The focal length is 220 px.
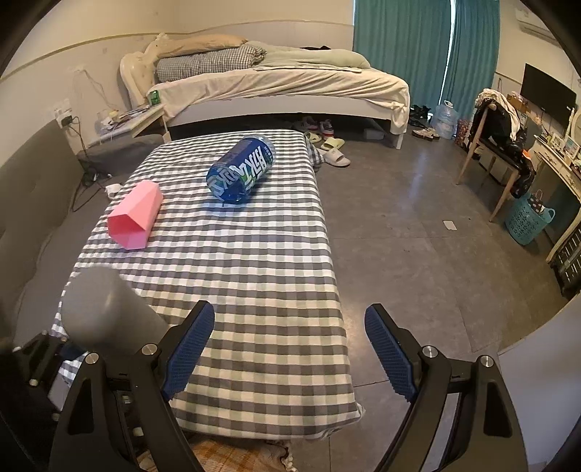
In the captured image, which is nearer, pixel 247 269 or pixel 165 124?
pixel 247 269

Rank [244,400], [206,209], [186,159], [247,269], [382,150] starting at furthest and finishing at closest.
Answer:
[382,150]
[186,159]
[206,209]
[247,269]
[244,400]

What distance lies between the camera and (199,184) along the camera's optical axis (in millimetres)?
352

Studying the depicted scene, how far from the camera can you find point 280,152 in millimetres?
424

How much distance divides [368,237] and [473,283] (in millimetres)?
581

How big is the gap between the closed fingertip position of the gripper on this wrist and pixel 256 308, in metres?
0.093

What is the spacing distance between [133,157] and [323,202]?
95.8 centimetres

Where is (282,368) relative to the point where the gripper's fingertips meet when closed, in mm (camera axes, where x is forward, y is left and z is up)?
(45, 8, -72)

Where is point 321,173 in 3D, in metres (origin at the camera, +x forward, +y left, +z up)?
(1.289, -0.188, 0.419)

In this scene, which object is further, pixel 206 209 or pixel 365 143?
pixel 365 143

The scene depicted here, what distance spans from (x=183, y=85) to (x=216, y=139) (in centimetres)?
124.0

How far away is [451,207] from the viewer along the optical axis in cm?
112.8

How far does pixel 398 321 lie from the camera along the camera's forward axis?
70.1 cm

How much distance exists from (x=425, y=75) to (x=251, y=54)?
8.961ft

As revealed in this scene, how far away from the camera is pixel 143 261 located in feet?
0.810

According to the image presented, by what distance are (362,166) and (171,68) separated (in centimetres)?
165.1

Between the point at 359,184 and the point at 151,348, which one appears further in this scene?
the point at 359,184

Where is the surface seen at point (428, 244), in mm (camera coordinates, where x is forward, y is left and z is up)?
(932, -666, -4)

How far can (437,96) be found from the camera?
7.833ft

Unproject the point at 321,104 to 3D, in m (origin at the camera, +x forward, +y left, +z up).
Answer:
(1.340, -0.219, 0.975)

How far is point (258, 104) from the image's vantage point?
1322 millimetres

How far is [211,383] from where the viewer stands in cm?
16.0

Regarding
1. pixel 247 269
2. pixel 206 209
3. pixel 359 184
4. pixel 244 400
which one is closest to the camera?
pixel 244 400

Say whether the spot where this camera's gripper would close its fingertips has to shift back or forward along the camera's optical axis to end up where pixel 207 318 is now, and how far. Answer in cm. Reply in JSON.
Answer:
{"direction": "back", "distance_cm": 2.5}

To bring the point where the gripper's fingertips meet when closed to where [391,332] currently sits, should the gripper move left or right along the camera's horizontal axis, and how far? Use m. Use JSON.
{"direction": "right", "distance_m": 0.043}

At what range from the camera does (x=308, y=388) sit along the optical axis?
16.2cm

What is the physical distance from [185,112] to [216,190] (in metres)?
1.485
